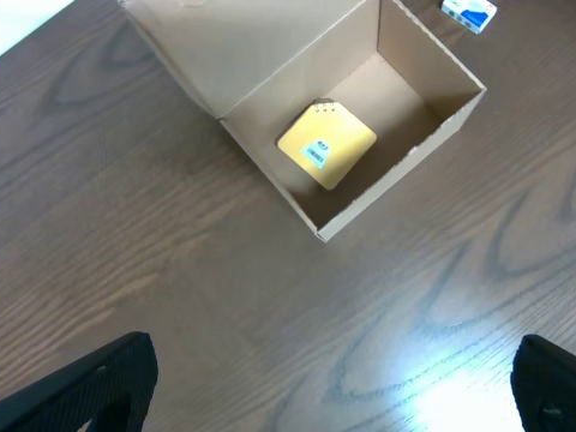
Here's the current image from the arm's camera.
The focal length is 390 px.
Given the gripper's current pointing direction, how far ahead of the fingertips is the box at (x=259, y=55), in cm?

Looks like 31cm.

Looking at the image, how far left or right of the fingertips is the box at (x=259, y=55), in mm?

I'd say 64mm to the left.

